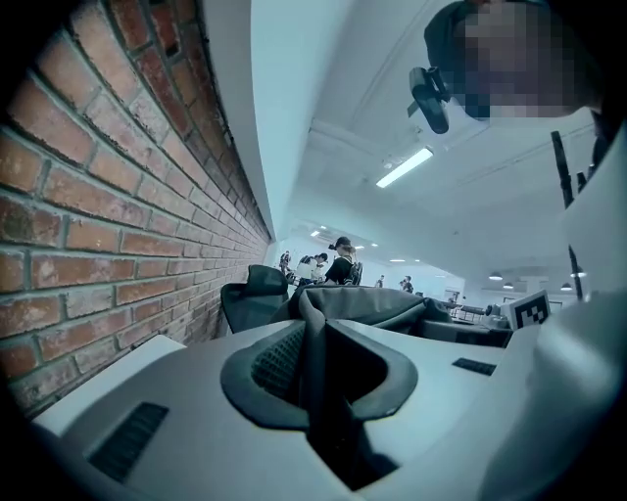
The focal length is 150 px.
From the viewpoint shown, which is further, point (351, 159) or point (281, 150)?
point (351, 159)

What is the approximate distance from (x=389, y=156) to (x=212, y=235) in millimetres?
2254

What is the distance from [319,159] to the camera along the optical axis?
2.560m

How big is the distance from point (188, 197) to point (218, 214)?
0.240 m

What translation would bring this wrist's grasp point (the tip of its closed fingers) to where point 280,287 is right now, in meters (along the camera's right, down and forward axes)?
(-0.219, 0.194, 0.816)

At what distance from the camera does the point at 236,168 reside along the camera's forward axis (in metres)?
0.597

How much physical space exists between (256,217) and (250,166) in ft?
2.464

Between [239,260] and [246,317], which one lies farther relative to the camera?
[239,260]

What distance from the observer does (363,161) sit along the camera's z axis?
91.63 inches

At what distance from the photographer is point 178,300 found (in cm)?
40.8

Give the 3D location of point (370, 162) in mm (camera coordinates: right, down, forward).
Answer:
(1007, -1514, 2296)

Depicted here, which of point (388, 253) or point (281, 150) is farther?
point (388, 253)

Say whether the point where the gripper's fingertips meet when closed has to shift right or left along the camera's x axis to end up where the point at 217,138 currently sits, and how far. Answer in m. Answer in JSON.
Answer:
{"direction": "left", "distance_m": 0.323}

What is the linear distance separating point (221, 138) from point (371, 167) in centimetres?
269.2

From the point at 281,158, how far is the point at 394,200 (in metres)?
3.360

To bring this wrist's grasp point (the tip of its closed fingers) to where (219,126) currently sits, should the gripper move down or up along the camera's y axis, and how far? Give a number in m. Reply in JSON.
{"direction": "up", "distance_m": 0.449}

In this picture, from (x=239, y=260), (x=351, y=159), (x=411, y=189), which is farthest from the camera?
(x=411, y=189)

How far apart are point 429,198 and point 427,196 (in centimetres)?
8.7

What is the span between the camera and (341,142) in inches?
69.01

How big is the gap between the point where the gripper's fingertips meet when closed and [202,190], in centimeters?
54.9

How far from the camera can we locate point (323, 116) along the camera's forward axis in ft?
5.547

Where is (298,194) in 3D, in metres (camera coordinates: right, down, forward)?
(-0.336, -1.222, 3.181)

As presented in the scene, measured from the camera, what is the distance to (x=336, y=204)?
10.833 ft

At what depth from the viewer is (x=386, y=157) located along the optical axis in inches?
69.45

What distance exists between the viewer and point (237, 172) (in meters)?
0.623

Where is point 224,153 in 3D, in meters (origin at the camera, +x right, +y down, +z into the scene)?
(-0.332, -0.360, 0.451)

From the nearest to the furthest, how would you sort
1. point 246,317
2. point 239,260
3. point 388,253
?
point 246,317, point 239,260, point 388,253
